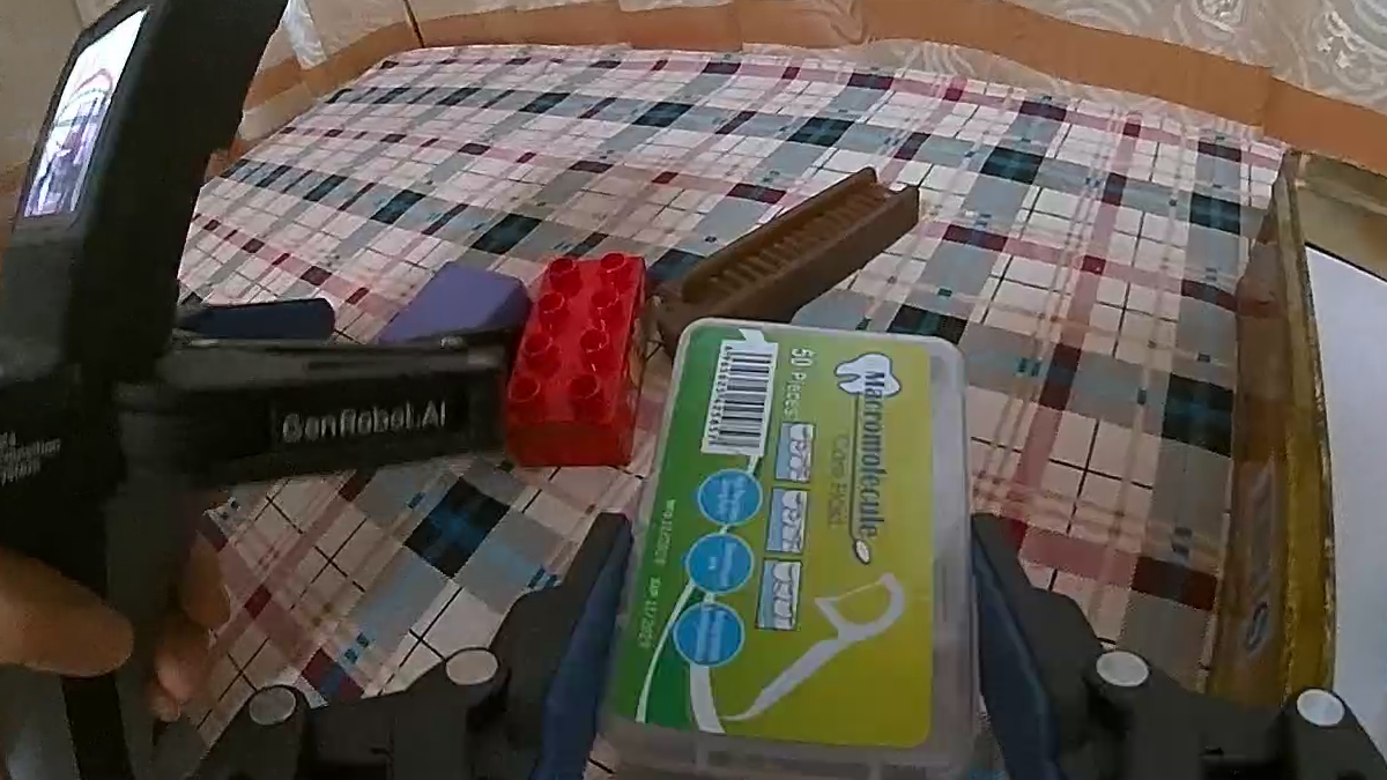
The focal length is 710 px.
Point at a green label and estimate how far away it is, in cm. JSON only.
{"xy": [779, 616], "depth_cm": 9.3}
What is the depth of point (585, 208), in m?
0.271
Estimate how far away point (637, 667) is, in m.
0.089
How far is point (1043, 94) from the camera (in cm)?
30.9
